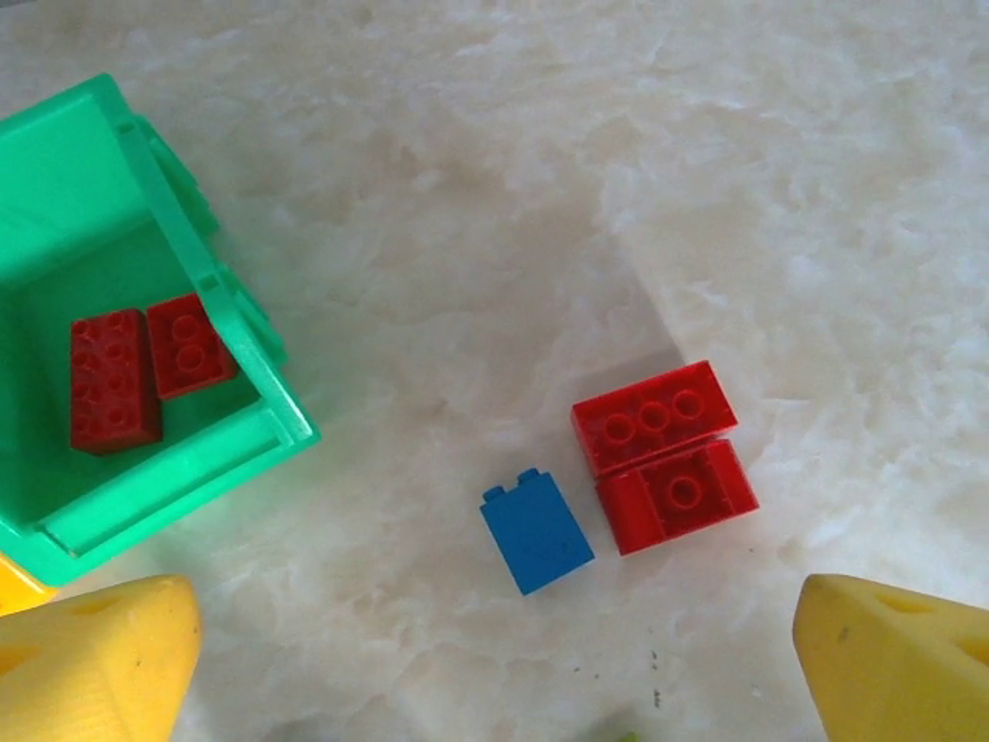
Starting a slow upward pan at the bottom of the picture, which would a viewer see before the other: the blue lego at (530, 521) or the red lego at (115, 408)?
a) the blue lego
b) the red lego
a
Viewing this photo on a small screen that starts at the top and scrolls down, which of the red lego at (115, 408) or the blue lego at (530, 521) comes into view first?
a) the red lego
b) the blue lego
a
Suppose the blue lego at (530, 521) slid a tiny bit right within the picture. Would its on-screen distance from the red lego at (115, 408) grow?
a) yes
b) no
a
